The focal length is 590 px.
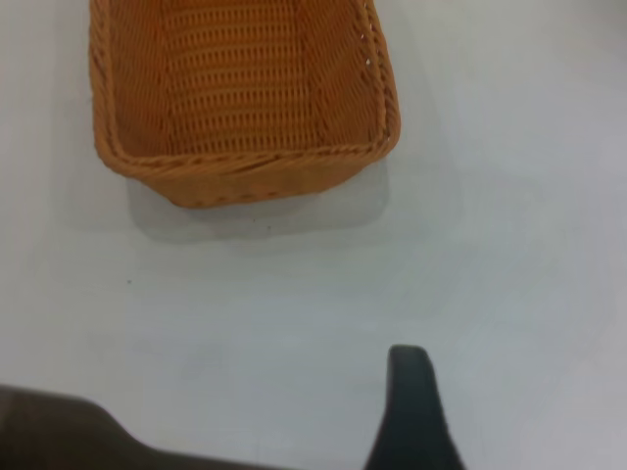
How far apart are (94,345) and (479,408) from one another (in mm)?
270

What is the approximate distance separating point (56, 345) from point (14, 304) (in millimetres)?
45

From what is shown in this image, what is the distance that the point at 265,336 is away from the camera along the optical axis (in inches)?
16.79

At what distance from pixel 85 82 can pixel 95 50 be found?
13.4 cm

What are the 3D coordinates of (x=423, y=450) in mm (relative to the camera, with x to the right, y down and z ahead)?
(17, 31, 88)

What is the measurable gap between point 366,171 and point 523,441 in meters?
0.23

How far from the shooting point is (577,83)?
1.779 ft

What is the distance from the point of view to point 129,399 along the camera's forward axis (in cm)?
40.3

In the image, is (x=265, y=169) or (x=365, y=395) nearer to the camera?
(x=265, y=169)

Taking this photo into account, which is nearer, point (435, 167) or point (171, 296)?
point (171, 296)

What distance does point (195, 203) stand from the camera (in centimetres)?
43.6

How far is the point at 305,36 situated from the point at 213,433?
0.33 m

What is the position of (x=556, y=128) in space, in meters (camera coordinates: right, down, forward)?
(0.215, -0.096, 0.520)

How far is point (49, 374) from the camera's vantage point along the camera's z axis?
40.7cm

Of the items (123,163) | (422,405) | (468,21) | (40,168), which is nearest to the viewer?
(422,405)

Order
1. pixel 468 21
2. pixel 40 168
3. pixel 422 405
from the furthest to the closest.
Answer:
1. pixel 468 21
2. pixel 40 168
3. pixel 422 405

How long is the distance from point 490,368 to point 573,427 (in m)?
0.07

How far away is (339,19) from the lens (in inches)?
17.69

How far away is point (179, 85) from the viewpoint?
19.61 inches

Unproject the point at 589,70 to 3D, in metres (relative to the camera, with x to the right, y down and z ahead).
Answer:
(0.256, -0.154, 0.549)

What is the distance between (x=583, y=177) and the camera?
1.639 ft

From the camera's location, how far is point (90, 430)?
393 millimetres
